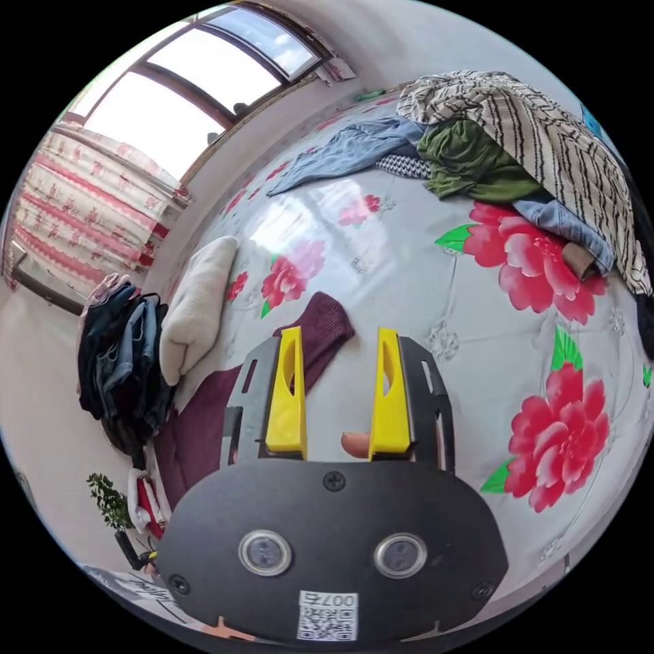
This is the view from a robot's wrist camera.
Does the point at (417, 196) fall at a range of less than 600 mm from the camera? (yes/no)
Yes
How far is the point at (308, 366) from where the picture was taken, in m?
About 0.242 m.
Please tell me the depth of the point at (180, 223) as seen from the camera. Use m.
The point at (180, 223) sits about 1.139 m away.
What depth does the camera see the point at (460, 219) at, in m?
I'd say 0.196 m.
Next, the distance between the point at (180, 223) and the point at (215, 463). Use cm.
Roughly 174.4 cm in a straight line.
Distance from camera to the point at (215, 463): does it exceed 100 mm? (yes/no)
Yes
